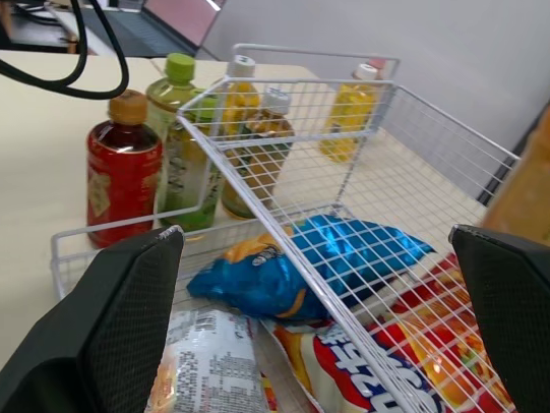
Work out how far the surface at 165,185 is from the camera's viewpoint. Report lengths in cm. Digits only.
=> 39.0
In this picture, how far from the camera is the surface at 508,183 in cm? Digits only.
=> 23.4
If I'm looking through this camera, how far away is the surface at 101,228 in cm? Digits only.
=> 32.4
Please report the distance between the lens and the surface at 205,357. Report lengths in cm. Digits only.
=> 27.9
Which one is less deep in the scene, the surface at 193,387 or the surface at 321,290?
=> surface at 321,290
Give the depth of the surface at 264,217 relative to the camera. Report lengths in cm. Digits only.
=> 21.8
